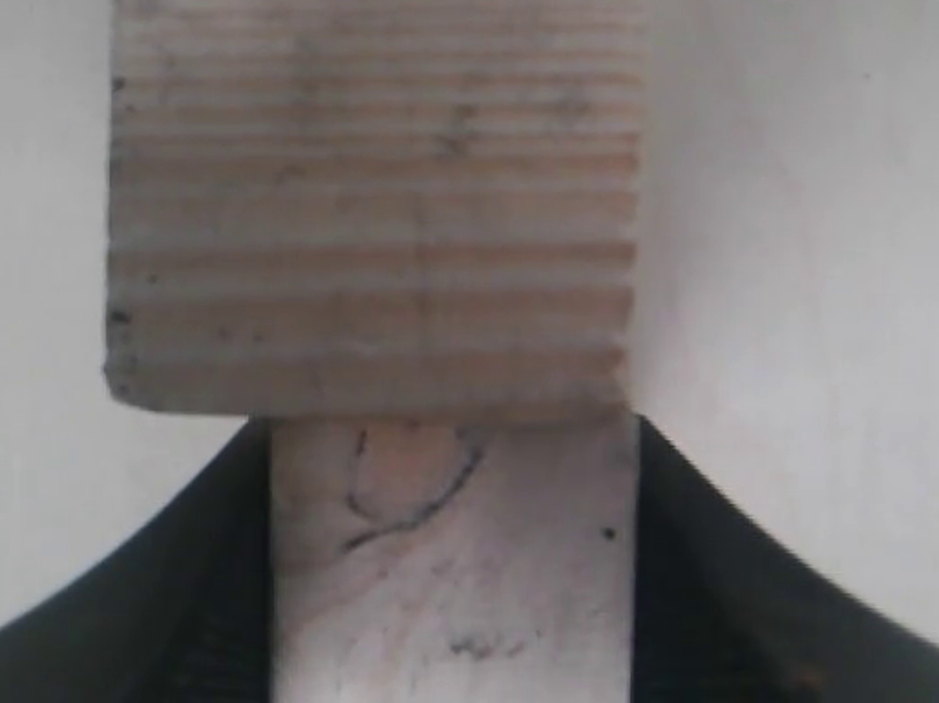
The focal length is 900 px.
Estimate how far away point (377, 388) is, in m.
0.086
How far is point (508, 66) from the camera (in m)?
0.085
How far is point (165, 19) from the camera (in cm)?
8.5
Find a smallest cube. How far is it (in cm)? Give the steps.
Pixel: (448, 557)
Edges: (273, 559), (633, 559)
Size in pixels = 633 − 273 = 360 px
Physical size ≈ 3.8 cm
Depth = focal length × physical size ÷ size in pixels = 900 × 3.8 ÷ 360 = 9.5 cm
